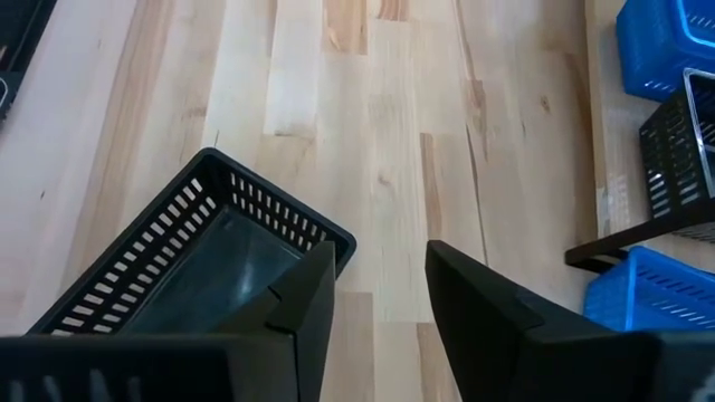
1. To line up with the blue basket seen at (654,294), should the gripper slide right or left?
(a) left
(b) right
b
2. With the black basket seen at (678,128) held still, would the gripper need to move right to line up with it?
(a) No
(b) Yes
b
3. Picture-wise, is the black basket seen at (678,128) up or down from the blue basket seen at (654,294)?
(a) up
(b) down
a
